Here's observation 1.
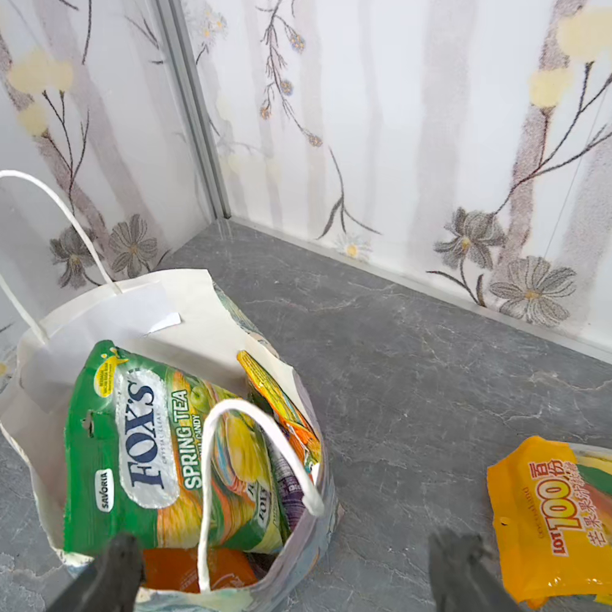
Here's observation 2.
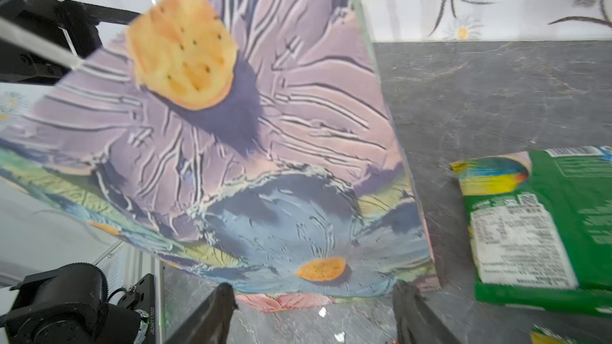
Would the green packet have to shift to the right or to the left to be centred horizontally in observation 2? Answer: Left
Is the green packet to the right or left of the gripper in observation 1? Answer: Left
